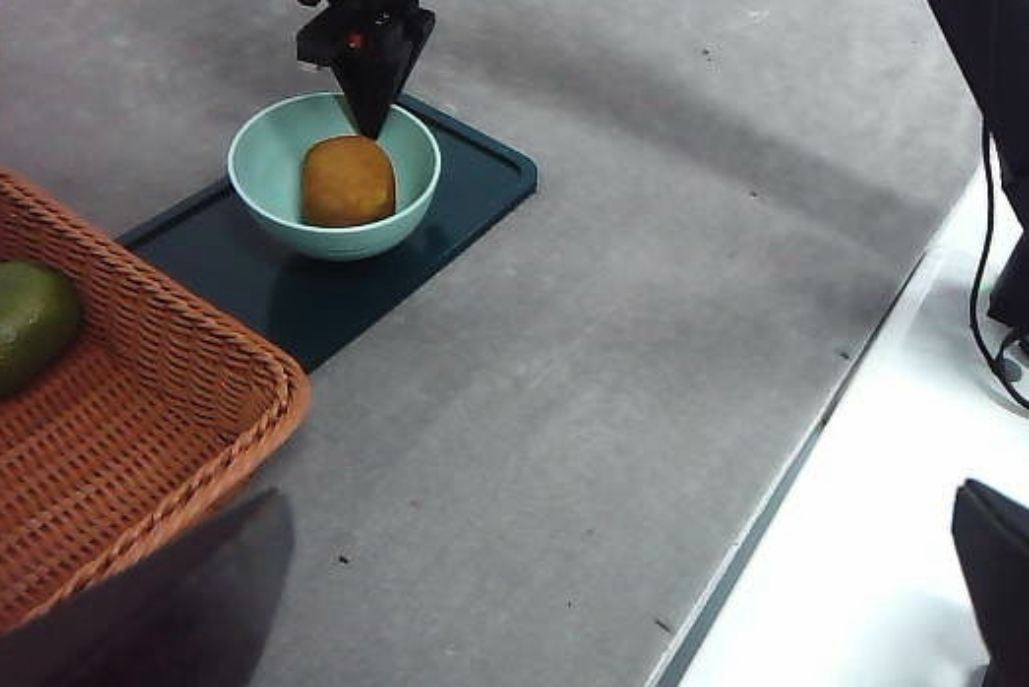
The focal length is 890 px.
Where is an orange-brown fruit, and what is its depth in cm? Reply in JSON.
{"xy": [349, 184], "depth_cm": 53.6}
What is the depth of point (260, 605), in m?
0.11
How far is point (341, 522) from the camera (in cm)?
44.8
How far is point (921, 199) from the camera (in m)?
0.69
